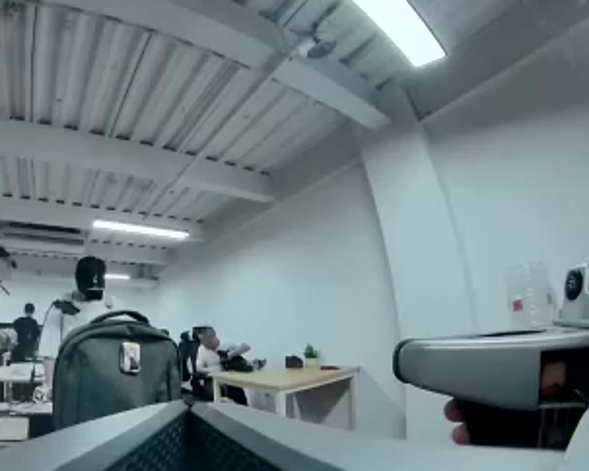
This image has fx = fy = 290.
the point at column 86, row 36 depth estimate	1.39 meters
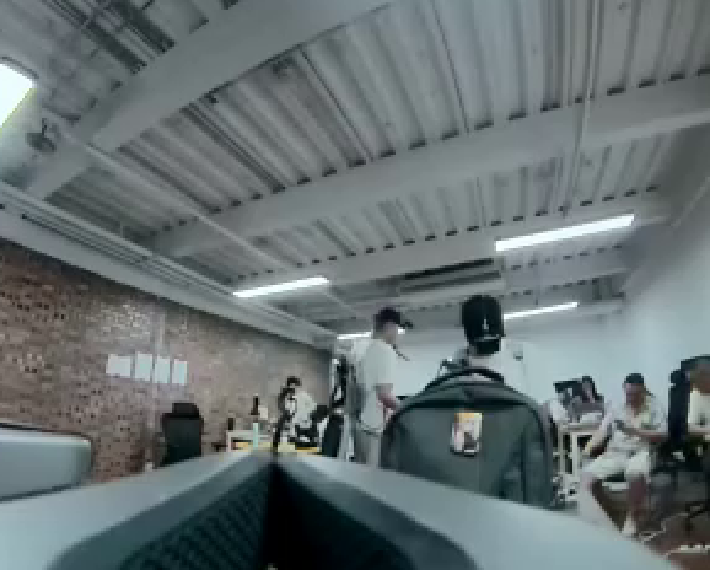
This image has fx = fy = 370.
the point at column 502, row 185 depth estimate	3.38 meters
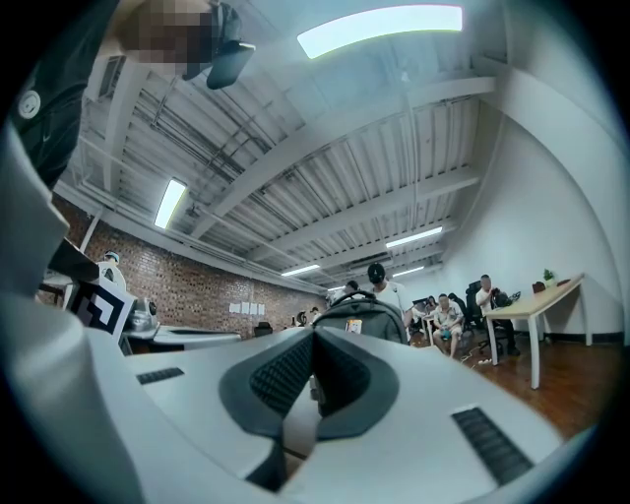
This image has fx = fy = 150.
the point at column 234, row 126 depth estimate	1.27 meters
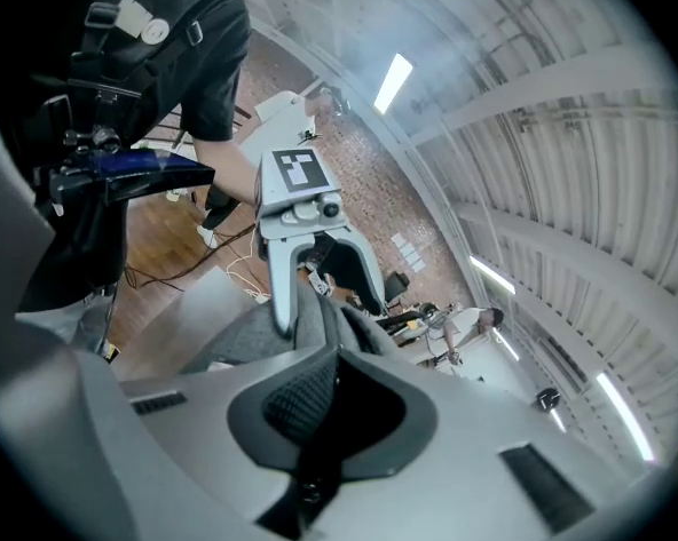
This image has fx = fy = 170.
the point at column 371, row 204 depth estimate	3.28 meters
